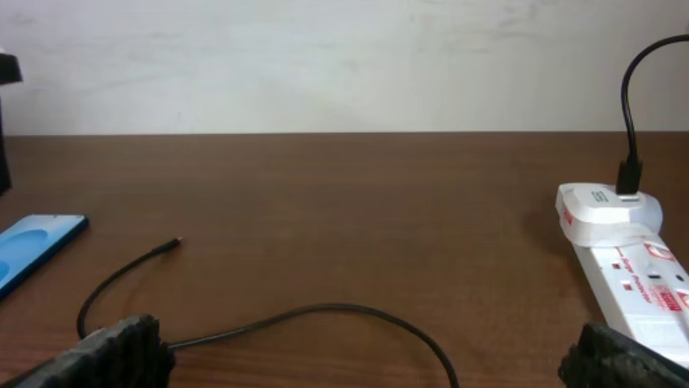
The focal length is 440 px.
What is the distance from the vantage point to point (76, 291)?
0.385 meters

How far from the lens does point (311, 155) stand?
0.580 metres

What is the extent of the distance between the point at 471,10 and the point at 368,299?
1.287 feet

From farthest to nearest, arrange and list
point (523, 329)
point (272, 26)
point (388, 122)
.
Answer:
point (388, 122) > point (272, 26) > point (523, 329)

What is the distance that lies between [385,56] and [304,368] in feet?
1.379

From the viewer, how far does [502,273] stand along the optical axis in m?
0.356

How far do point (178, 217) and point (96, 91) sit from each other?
323 millimetres

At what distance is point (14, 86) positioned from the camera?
679 mm

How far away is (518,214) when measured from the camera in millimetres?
426

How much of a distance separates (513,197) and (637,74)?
27.4 cm

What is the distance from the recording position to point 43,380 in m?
0.068

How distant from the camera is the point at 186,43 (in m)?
0.607

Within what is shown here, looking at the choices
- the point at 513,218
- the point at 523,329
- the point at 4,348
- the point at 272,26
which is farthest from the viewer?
the point at 272,26

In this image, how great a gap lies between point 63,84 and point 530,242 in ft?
2.243

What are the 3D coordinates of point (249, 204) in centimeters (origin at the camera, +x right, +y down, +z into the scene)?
(-10.3, 1.1, 48.6)

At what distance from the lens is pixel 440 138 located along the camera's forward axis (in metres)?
0.596

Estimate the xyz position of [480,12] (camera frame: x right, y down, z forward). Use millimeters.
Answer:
(173, -229, 531)

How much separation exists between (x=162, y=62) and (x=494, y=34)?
0.459m

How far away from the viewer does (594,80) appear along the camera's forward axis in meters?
0.551

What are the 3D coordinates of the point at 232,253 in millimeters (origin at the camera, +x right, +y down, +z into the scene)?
(-103, 55, 411)

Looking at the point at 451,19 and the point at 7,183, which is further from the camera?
the point at 451,19

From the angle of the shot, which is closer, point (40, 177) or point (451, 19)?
point (451, 19)
